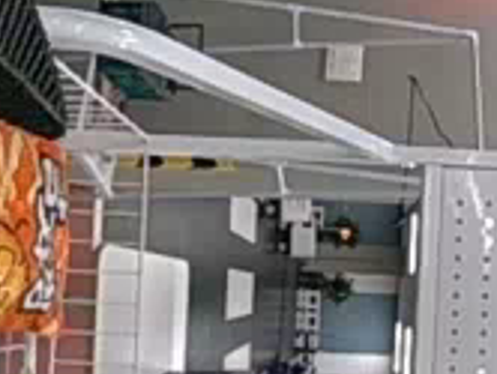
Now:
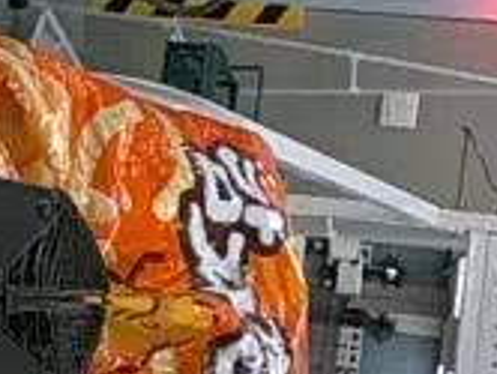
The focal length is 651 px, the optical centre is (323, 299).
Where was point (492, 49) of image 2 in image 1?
out of view
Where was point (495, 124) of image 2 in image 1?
[440, 73]
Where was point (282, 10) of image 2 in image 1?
out of view
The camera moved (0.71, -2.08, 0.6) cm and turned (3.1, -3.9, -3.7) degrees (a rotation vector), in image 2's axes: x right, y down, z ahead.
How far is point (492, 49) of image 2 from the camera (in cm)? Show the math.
Match in image 1: out of view, so can't triangulate
Estimated depth ≈ 217.6 cm
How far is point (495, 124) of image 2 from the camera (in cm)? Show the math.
Match in image 1: (440, 73)
Lens distortion: small
Corrected for the turn = (440, 73) rotated by (-3.1, 3.9, 3.7) degrees = (497, 118)
Shift in y = 118 - 124 = -6 px, too small to triangulate
Estimated depth ≈ 212.5 cm
